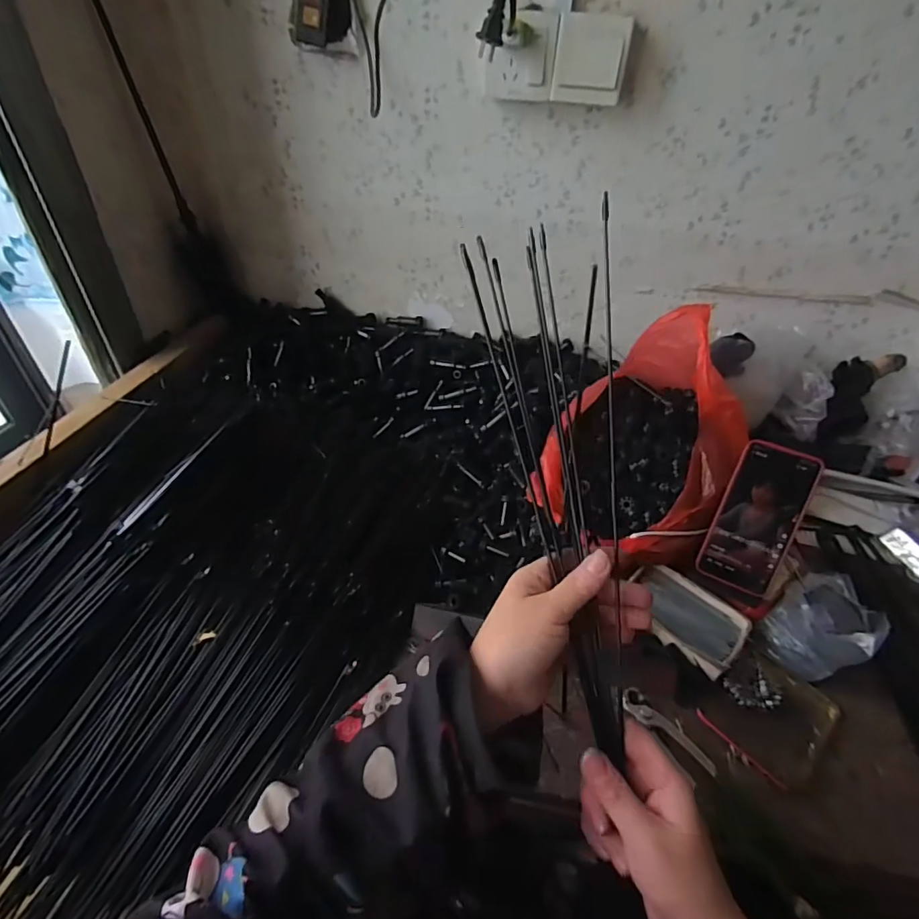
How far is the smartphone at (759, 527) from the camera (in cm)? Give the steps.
Opposite edges: (788, 449), (726, 586)
Physical size across the line of sight ≈ 16.8 cm
Size in the image = √((788 - 726)² + (586 - 449)²) = 150 px
Focal length ≈ 490 px
Depth = focal length × physical size / size in the image = 490 × 16.8 / 150 = 54.9 cm
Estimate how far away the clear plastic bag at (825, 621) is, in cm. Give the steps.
Opposite edges: (771, 657), (850, 579)
Physical size across the line of sight ≈ 12.3 cm
Size in the image = √((850 - 771)² + (657 - 579)²) = 111 px
Depth = focal length × physical size / size in the image = 490 × 12.3 / 111 = 54.3 cm
